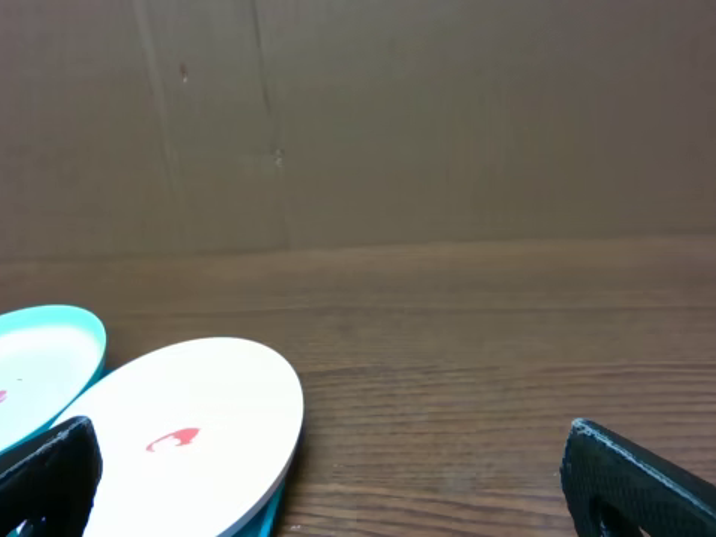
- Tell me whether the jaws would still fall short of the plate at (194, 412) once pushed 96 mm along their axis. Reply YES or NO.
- YES
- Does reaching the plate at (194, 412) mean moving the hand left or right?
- Left
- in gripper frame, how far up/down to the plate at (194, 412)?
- Down 171 mm
